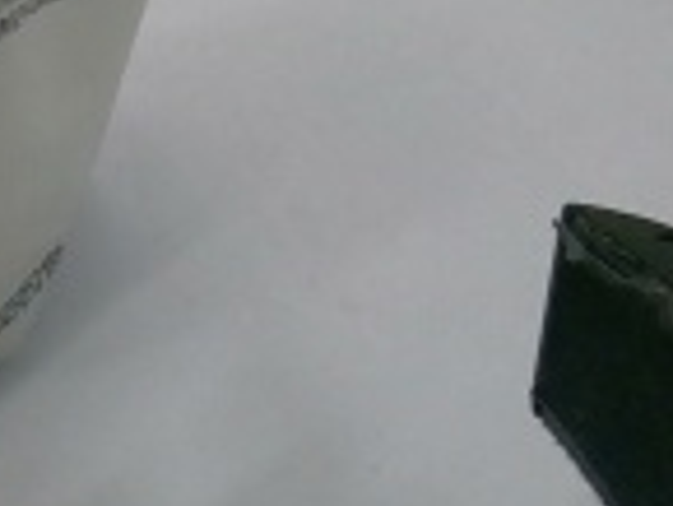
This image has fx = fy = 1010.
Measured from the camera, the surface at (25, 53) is 121 mm away.
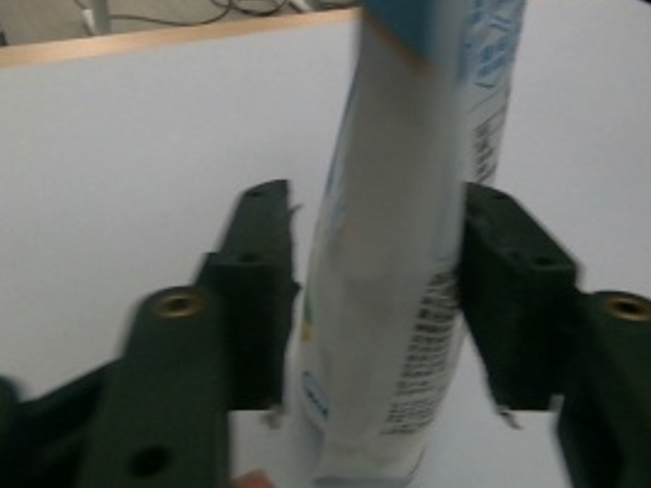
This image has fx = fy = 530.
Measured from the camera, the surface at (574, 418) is 74 mm away.
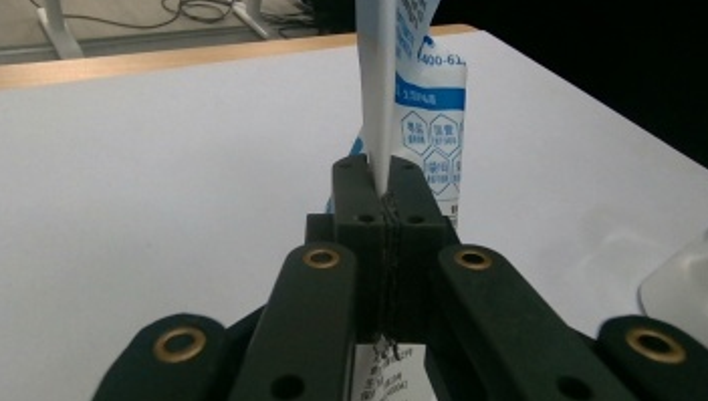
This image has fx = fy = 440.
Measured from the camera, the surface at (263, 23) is 1967 mm away.
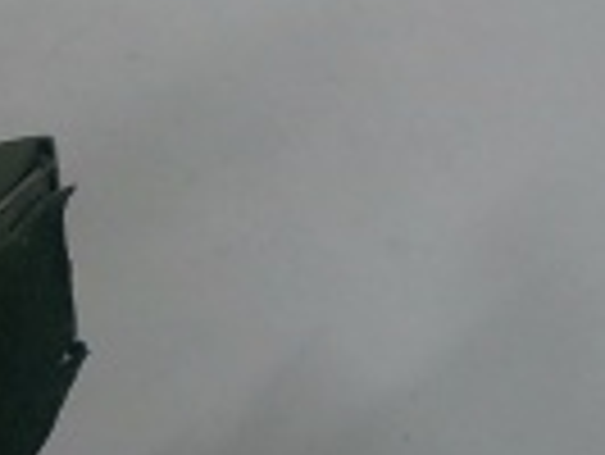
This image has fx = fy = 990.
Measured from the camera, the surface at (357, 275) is 151 mm away.
